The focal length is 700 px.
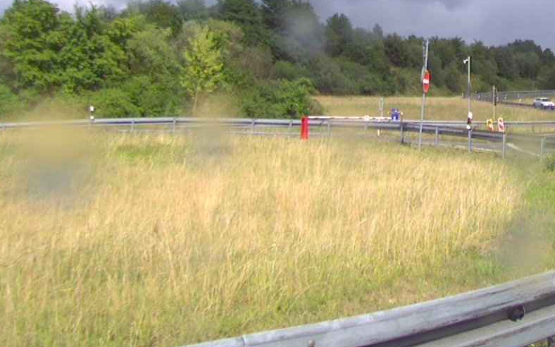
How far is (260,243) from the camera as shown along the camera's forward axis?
29.5 ft

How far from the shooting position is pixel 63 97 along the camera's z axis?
51.1m

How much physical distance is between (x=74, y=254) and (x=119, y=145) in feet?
64.4

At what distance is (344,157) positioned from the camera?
880 inches

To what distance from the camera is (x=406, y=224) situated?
952cm

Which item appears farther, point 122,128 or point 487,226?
point 122,128

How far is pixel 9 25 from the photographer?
5305cm

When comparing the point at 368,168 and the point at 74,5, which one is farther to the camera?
the point at 74,5

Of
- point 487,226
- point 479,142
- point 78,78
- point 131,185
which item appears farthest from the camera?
point 78,78

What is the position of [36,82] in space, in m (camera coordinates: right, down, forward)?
(-16.37, -6.18, 51.17)

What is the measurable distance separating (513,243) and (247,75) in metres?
47.3

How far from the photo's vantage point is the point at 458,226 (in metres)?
9.71

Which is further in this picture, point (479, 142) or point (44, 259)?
point (479, 142)

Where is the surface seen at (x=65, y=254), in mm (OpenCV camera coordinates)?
(-2528, 938, 9066)

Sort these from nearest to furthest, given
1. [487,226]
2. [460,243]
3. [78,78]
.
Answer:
[460,243]
[487,226]
[78,78]

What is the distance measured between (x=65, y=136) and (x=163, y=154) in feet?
25.1

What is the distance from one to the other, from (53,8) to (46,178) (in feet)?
119

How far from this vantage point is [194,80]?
54.0 m

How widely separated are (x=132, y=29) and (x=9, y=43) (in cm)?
942

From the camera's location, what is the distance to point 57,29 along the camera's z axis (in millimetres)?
54991

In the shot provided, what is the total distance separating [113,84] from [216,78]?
7367 millimetres

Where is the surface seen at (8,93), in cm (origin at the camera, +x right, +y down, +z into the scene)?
(-1847, -548, 5200)

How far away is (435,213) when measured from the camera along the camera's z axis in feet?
33.1
